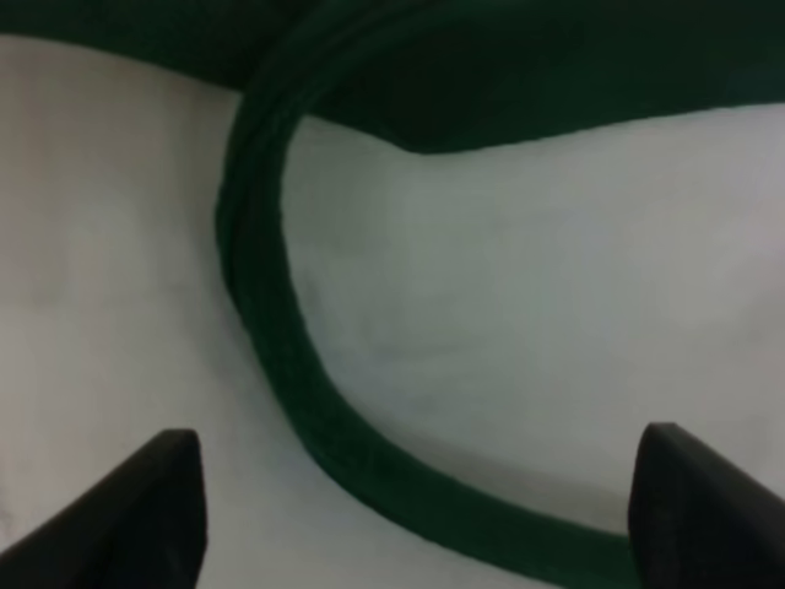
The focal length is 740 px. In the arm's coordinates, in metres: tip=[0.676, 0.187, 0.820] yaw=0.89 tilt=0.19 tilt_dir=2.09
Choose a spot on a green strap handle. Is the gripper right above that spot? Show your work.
Green strap handle: pixel (264, 319)
Where the gripper would land: (393, 364)
Gap right in the image ≈ -0.031 m
Gap up in the image ≈ 0.013 m
Image right, in the arm's axes = (cos(yaw), sin(yaw)) = (cos(0.89), sin(0.89)) = (0.629, 0.777)
Image up, in the arm's axes = (-sin(yaw), cos(yaw)) = (-0.777, 0.629)
Move = gap right · image right + gap up · image up = -0.031 · (0.629, 0.777) + 0.013 · (-0.777, 0.629) = (-0.030, -0.016) m
Target = tip + move = (0.676, 0.187) + (-0.030, -0.016) = (0.646, 0.171) m
Length of the move = √((-0.030)² + (-0.016)²) = 0.034 m
Lined up (within 0.02 m)? 0.034 ≥ 0.02, so no
